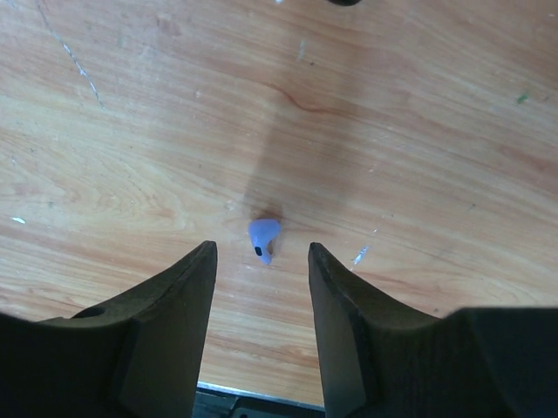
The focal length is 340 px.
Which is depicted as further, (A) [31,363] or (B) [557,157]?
(B) [557,157]

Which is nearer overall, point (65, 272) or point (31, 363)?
point (31, 363)

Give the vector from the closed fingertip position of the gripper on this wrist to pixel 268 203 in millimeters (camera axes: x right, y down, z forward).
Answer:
(2, -21, 24)

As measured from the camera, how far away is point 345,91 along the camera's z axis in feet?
0.453

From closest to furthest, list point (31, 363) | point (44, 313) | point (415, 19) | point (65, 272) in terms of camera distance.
point (31, 363) < point (415, 19) < point (65, 272) < point (44, 313)

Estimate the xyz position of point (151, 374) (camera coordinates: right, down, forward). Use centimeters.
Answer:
(-2.7, 3.6, 7.3)

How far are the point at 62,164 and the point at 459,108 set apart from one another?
7.22 inches

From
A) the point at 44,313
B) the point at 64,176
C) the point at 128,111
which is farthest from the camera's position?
the point at 44,313

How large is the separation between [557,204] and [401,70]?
0.356 ft

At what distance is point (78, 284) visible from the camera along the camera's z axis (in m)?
0.217

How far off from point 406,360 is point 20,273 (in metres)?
0.247

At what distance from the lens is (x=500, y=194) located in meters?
0.163

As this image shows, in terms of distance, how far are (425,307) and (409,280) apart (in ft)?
0.096

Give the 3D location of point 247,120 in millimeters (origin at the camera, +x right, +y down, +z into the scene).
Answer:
(-13, -37, 147)

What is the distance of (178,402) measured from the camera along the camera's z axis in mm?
93

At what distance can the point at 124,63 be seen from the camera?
0.135 metres

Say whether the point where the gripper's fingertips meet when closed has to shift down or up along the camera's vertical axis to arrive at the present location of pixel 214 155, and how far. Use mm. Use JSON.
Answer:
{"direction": "up", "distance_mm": 43}

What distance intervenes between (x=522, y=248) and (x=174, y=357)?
0.612 ft

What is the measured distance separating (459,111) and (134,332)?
0.470ft

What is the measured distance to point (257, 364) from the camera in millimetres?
264

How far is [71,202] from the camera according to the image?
0.584 ft

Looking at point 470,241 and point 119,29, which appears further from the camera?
point 470,241

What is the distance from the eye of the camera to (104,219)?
0.184 m

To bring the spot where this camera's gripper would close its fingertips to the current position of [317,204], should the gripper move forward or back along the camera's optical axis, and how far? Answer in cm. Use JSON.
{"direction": "forward", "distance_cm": 2.3}

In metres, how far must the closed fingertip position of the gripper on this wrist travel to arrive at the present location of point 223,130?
0.056

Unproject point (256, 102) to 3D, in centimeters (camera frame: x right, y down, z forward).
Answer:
(-0.8, -4.4, 14.2)

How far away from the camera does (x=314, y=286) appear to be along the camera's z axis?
0.128 meters
